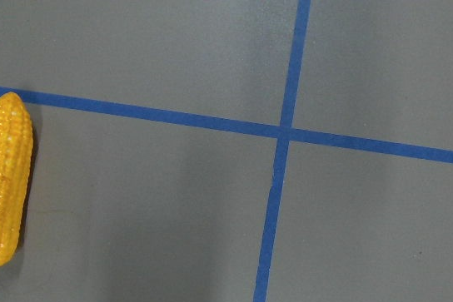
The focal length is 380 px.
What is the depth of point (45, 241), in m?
0.320
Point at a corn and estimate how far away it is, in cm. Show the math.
Position in the image: (2, 187)
Edges: (5, 94), (5, 263)
Size in pixels = 263 - 94 = 169 px
Physical size ≈ 13.0 cm
Depth = focal length * physical size / size in pixels = 380 * 13.0 / 169 = 29.2 cm
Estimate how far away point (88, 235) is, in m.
0.320
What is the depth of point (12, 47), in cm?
32.3
